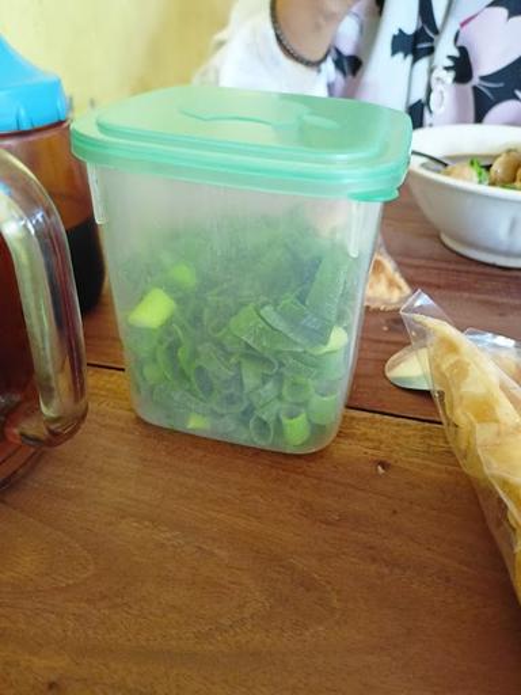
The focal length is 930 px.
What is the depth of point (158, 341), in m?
0.425
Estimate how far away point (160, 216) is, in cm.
40.2
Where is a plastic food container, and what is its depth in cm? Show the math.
Position in the image: (240, 251)
Endpoints: (235, 91), (248, 444)
Size in pixels = √((248 - 235)² + (444 - 91)²) = 353 px
True size ≈ 15.2 cm
Distance from the camera = focal length · true size / size in pixels = 930 · 15.2 / 353 = 40.0 cm
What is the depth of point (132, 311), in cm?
42.9
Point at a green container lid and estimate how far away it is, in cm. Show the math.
Position in the image: (251, 140)
Endpoints: (72, 126), (409, 154)
Size in pixels = √((409 - 72)² + (154 - 126)²) = 338 px
True size ≈ 13.8 cm
Distance from the camera = focal length · true size / size in pixels = 930 · 13.8 / 338 = 38.0 cm
